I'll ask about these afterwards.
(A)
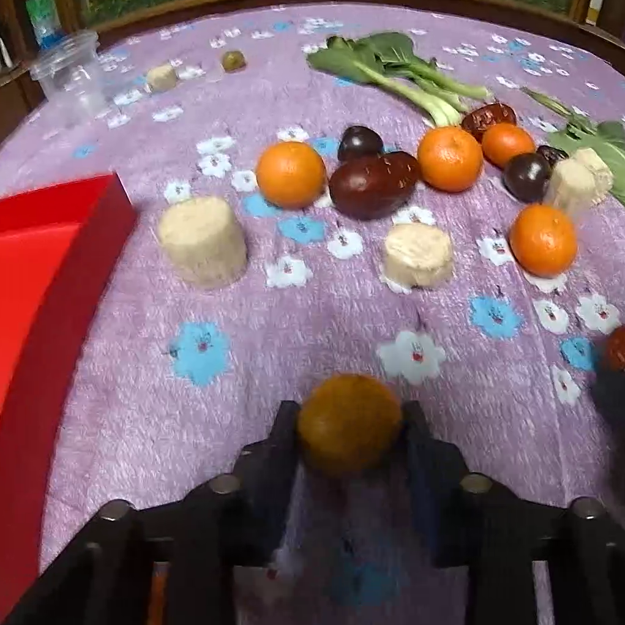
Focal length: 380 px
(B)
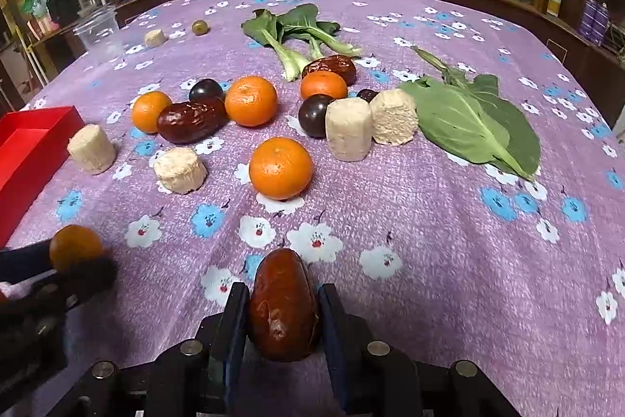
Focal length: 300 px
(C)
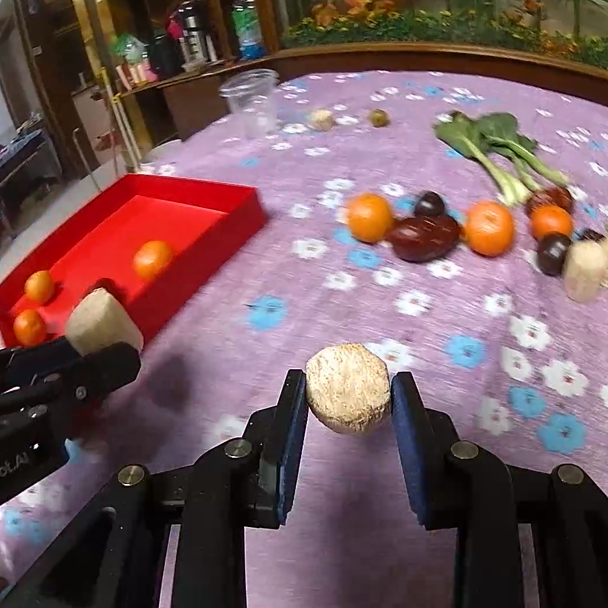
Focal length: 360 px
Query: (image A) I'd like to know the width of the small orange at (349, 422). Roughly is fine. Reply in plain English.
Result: Approximately 1 in.
